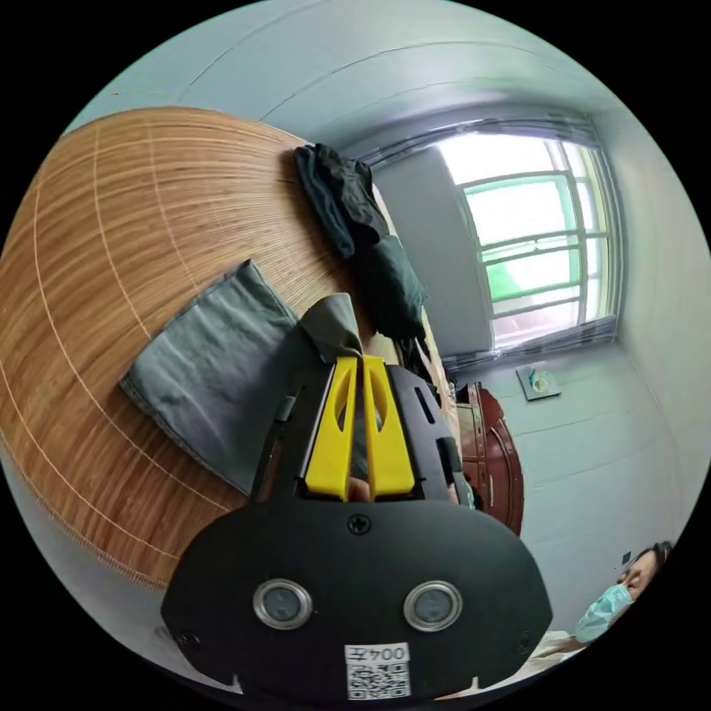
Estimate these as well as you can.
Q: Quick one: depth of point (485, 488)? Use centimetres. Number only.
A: 157.3
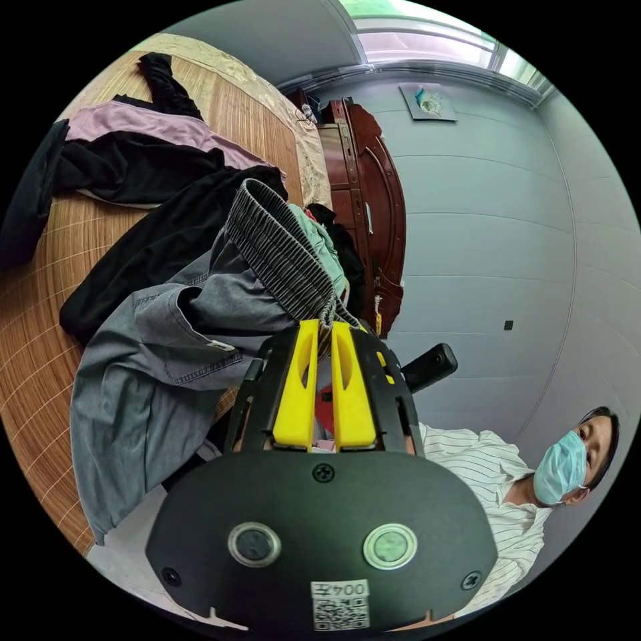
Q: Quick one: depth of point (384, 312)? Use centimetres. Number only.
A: 196.0
